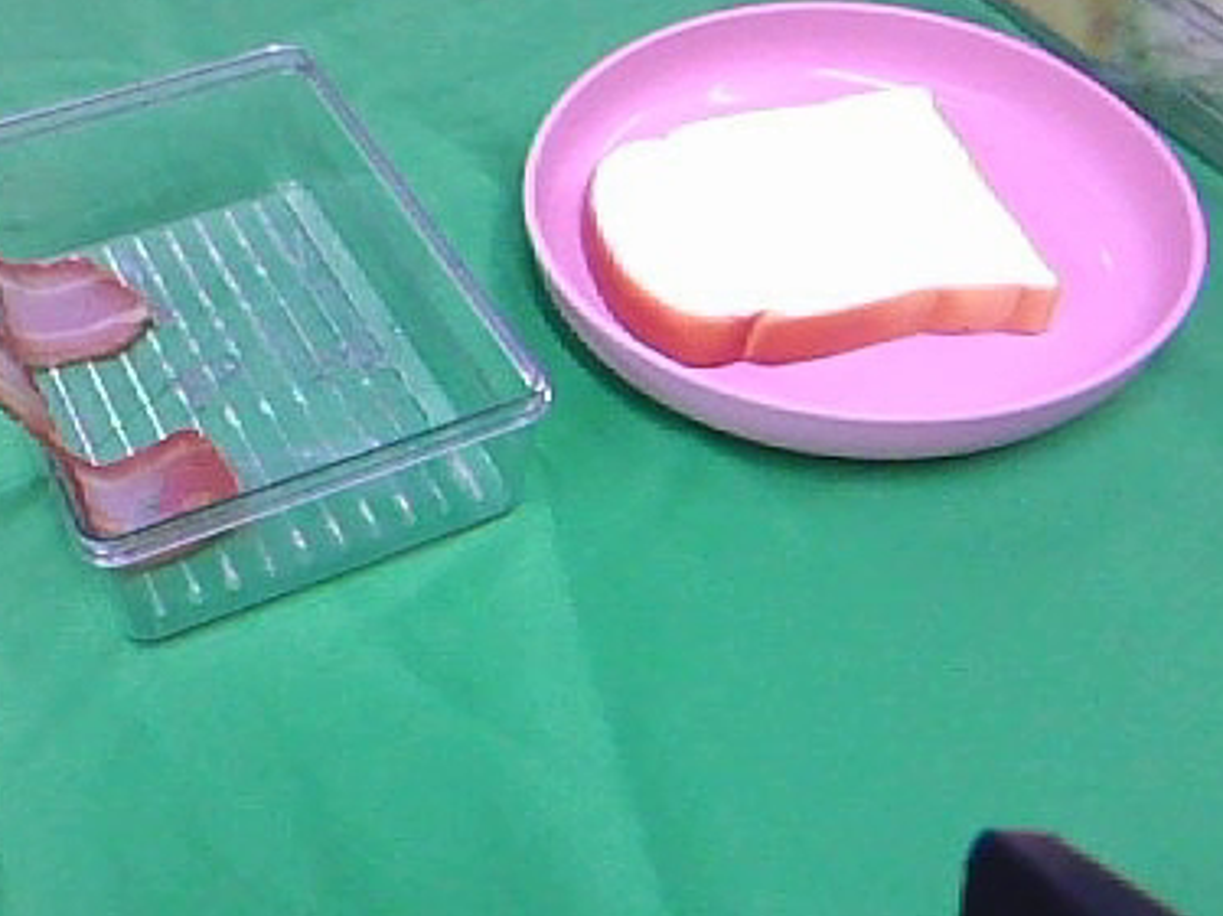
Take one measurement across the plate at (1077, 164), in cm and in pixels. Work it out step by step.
Physical span ≈ 20.8 cm
Opposite edges: (525, 200), (1204, 262)
Span in pixels = √((1204 − 525)² + (262 − 200)²) = 682 px
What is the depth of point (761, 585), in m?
0.452
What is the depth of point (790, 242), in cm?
50.6
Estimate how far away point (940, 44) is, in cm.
57.1
